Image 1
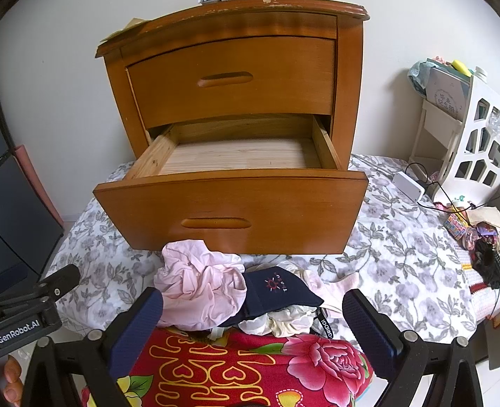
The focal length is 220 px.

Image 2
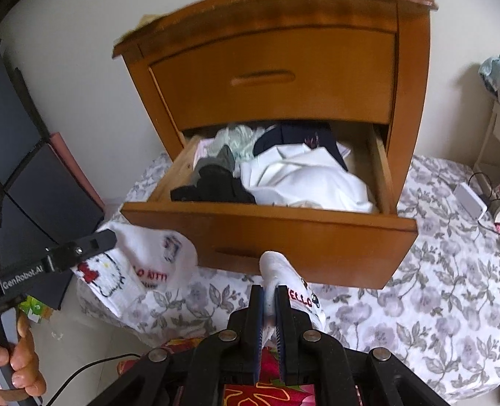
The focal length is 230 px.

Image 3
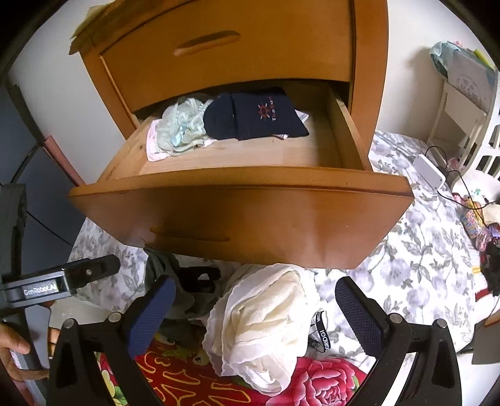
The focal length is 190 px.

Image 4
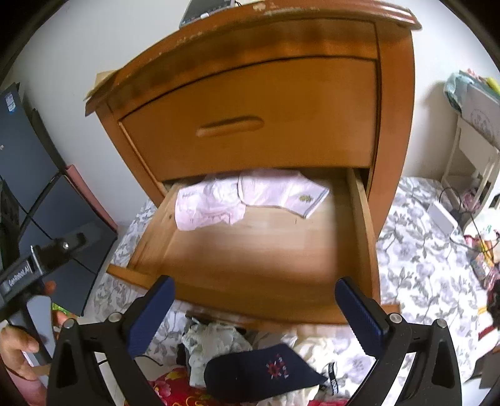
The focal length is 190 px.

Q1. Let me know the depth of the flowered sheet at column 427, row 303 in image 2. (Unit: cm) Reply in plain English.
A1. The range from the camera to the flowered sheet at column 427, row 303 in image 2 is 30.6cm.

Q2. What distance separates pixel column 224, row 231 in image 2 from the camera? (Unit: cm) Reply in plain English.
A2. The picture puts pixel column 224, row 231 in image 2 at a depth of 25.5cm.

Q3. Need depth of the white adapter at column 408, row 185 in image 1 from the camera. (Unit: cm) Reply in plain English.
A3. In camera coordinates, the white adapter at column 408, row 185 in image 1 has a depth of 55.7cm.

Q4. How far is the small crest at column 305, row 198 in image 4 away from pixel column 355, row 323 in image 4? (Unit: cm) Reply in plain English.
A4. The real-world distance between the small crest at column 305, row 198 in image 4 and pixel column 355, row 323 in image 4 is approximately 27.9cm.

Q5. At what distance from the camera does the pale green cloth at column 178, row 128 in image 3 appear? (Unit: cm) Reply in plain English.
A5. The pale green cloth at column 178, row 128 in image 3 lies at roughly 27.5cm from the camera.

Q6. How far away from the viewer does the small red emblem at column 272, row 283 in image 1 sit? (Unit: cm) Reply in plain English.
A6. Looking through the camera, the small red emblem at column 272, row 283 in image 1 is about 29.3cm away.

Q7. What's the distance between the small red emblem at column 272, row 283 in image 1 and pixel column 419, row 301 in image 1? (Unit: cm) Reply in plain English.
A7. The straight-line distance between the small red emblem at column 272, row 283 in image 1 and pixel column 419, row 301 in image 1 is 34.2cm.

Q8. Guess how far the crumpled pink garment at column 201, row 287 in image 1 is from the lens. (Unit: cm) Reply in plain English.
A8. The distance from the camera to the crumpled pink garment at column 201, row 287 in image 1 is 27.0cm.

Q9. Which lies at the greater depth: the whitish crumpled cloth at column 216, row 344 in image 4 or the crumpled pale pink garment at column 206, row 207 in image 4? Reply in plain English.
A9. Between the whitish crumpled cloth at column 216, row 344 in image 4 and the crumpled pale pink garment at column 206, row 207 in image 4, the greater distance from the camera belongs to the crumpled pale pink garment.

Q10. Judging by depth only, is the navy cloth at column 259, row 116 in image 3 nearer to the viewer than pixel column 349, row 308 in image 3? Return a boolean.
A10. False

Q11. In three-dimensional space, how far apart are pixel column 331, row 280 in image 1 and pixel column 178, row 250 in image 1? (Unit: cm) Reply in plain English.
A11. The real-world distance between pixel column 331, row 280 in image 1 and pixel column 178, row 250 in image 1 is approximately 29.5cm.

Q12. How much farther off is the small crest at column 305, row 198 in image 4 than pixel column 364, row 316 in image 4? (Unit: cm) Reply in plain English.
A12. The range offset of the small crest at column 305, row 198 in image 4 beyond pixel column 364, row 316 in image 4 is 26.8cm.

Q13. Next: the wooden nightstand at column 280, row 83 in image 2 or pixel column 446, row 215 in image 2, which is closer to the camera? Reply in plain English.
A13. Looking at the wooden nightstand at column 280, row 83 in image 2 and pixel column 446, row 215 in image 2, the camera sits closer to the wooden nightstand at column 280, row 83 in image 2.

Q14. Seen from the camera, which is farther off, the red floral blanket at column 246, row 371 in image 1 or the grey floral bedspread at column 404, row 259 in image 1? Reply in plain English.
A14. Of the red floral blanket at column 246, row 371 in image 1 and the grey floral bedspread at column 404, row 259 in image 1, the camera is farther from the grey floral bedspread.

